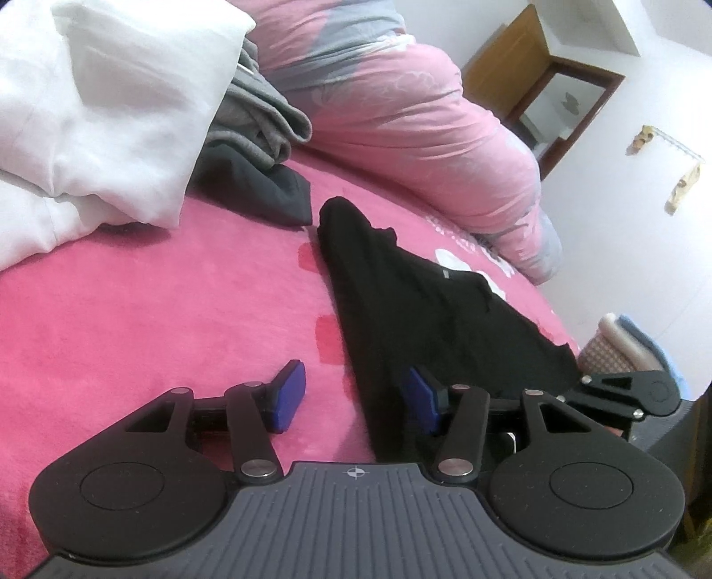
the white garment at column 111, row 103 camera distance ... 10.7 cm
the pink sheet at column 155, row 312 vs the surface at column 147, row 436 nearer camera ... the surface at column 147, row 436
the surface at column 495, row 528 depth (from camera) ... 4.3 cm
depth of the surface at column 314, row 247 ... 26.4 cm
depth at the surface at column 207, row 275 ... 16.7 cm
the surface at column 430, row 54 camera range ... 36.6 cm
